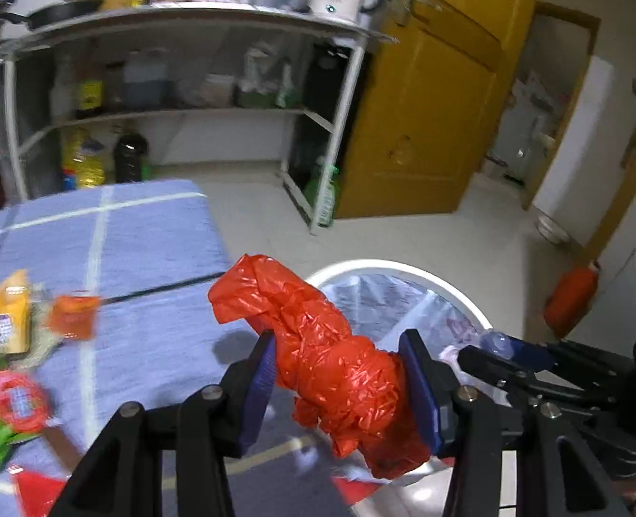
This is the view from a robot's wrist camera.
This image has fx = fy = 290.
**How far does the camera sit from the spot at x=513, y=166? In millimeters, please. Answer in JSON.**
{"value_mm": 2815}

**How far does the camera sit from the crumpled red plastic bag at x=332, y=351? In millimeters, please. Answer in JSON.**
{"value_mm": 110}

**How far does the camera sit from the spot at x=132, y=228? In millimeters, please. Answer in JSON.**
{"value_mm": 276}

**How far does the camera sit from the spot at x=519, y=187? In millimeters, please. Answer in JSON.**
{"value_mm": 2639}

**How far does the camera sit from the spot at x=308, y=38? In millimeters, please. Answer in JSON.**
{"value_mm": 934}

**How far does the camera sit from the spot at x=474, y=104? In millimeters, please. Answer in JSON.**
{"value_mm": 1052}

